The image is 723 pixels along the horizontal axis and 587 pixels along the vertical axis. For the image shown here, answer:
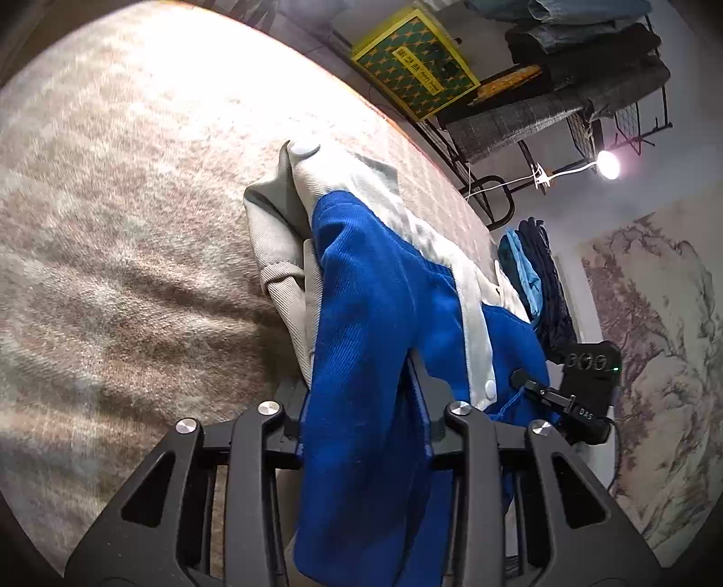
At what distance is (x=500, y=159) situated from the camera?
4.315 feet

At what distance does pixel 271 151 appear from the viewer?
189 mm

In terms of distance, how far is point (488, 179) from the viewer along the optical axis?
131.2 cm

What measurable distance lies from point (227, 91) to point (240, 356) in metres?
0.210

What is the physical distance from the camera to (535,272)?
21.09 inches

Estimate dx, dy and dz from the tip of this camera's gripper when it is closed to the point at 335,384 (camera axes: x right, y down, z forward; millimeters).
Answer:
(-8, -2, -46)

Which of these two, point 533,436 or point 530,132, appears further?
point 530,132

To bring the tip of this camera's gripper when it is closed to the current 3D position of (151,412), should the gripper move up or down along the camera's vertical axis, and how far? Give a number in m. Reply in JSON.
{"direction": "down", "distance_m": 0.021}

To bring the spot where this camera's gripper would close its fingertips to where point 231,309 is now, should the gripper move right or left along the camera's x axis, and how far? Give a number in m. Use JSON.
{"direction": "left", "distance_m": 0.067}

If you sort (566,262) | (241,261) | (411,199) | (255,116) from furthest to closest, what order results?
(566,262) > (411,199) > (255,116) > (241,261)

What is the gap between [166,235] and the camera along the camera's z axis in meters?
0.117

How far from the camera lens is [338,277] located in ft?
0.321

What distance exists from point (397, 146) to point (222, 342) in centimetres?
36.6

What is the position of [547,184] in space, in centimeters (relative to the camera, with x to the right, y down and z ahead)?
(79.5, -42.4, 95.2)

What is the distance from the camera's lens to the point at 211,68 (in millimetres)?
165

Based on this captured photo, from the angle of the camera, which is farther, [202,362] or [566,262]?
[566,262]

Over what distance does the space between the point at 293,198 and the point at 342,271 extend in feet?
0.192

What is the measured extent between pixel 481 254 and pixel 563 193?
1445 millimetres

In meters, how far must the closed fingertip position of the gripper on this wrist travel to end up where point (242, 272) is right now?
0.078

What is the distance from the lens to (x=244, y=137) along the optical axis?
0.174m

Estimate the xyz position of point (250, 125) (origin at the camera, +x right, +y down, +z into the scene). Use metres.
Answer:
(-0.088, -0.124, 0.182)

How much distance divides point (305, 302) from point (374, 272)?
31mm

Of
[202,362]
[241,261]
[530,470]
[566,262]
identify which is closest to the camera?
[530,470]

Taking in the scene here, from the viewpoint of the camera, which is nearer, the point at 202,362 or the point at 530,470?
the point at 530,470

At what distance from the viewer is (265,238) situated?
0.403ft

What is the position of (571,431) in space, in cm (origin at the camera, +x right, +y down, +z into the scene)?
(17.5, 12.4, 16.0)
